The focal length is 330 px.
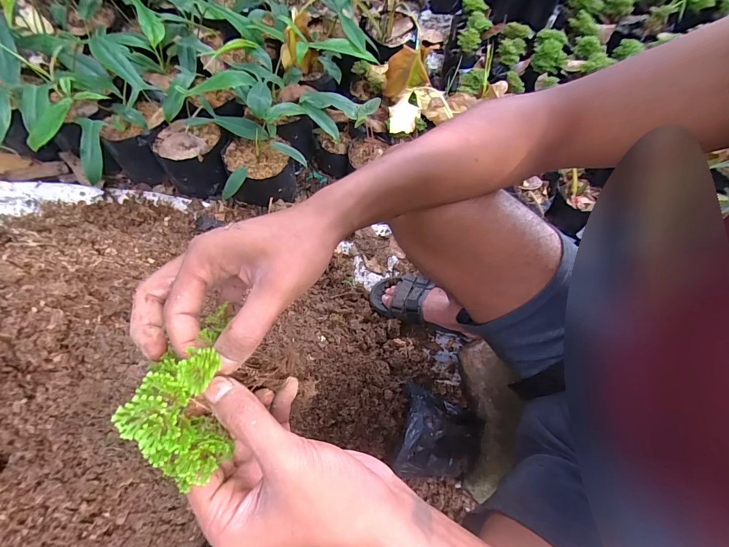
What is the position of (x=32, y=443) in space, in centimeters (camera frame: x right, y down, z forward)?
(-46.9, 24.0, 47.0)

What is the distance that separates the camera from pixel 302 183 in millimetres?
933

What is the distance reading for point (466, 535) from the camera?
0.711 feet

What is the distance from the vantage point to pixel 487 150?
29.3cm

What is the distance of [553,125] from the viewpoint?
0.942ft

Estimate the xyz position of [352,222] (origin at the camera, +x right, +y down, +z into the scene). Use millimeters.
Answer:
(-9, -39, 257)

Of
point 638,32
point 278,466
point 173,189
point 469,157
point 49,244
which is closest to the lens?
point 278,466

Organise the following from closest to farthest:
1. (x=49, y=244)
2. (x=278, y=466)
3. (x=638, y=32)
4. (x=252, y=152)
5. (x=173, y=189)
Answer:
(x=278, y=466), (x=49, y=244), (x=252, y=152), (x=173, y=189), (x=638, y=32)

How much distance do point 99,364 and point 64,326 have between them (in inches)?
3.12

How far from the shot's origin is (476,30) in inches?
41.19

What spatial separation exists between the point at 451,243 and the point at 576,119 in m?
0.158

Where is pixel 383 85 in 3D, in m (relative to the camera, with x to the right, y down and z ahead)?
(0.054, -0.520, 0.920)

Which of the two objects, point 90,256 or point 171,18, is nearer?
point 90,256

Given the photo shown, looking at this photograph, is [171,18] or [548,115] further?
[171,18]

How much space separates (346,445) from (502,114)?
0.571 metres

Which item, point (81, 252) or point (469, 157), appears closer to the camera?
point (469, 157)

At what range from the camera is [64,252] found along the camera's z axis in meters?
0.550

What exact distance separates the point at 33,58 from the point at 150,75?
0.924 feet

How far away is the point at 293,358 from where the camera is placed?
0.589 metres

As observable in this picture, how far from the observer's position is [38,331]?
0.465m

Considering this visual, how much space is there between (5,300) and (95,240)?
0.255 m

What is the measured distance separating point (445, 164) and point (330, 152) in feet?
2.103

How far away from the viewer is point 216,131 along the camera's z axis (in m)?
0.805
